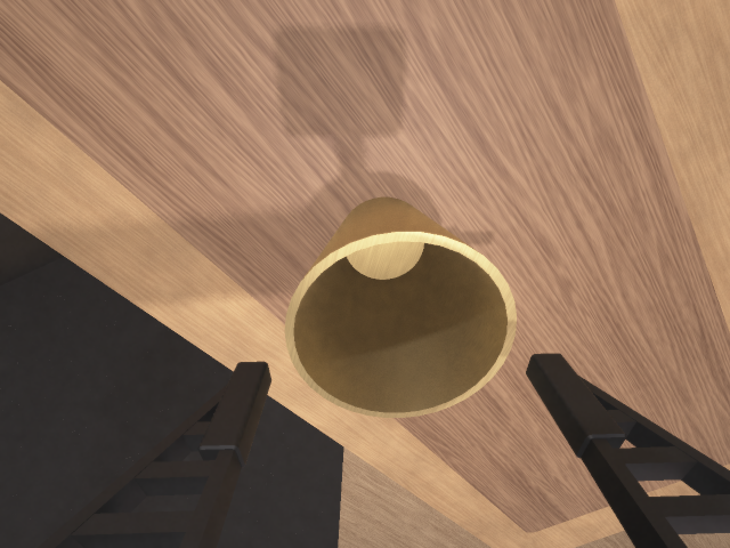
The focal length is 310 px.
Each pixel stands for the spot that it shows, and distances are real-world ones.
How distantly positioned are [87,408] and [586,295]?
625 mm

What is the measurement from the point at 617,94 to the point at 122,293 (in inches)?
12.39

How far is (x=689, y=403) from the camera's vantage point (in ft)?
0.84

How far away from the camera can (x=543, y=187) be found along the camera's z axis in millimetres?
174

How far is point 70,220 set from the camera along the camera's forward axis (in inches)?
7.25

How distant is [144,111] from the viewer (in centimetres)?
15.6

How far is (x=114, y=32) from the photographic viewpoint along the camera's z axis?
141mm

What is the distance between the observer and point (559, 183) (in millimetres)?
173

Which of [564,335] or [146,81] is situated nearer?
[146,81]

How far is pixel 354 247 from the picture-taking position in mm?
89

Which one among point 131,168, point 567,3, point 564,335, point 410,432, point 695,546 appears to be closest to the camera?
point 567,3

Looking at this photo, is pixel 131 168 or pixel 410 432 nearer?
pixel 131 168

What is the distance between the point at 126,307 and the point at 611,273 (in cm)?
72.1

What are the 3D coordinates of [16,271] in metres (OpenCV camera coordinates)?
(-0.344, -0.003, 0.301)

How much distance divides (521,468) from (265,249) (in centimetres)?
31.4

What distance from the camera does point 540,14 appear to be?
0.456 ft

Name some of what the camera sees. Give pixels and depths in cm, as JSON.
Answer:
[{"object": "cup", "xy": [398, 315], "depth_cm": 16.7}]

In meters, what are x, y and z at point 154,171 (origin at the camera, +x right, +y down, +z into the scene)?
(-0.117, -0.057, 0.169)
